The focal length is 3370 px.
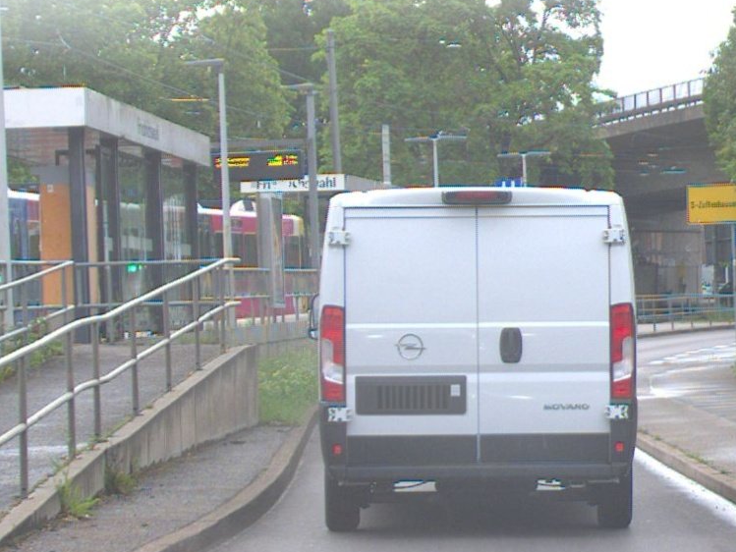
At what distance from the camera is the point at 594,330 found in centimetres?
2059

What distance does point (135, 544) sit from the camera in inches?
728

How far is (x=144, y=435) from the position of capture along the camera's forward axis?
24.0m

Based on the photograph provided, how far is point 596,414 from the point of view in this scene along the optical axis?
67.6ft

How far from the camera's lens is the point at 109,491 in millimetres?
21149

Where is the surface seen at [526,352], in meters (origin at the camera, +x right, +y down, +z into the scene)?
(0.97, 0.46, 20.63)

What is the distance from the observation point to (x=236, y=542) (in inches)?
787

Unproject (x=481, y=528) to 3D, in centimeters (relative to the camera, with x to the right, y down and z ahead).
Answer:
(70, 156, 2087)

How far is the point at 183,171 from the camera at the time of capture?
4315 centimetres

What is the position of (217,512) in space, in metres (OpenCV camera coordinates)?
(-0.92, 1.44, 20.70)

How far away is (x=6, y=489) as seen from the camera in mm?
20353

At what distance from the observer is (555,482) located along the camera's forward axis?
20.8 meters
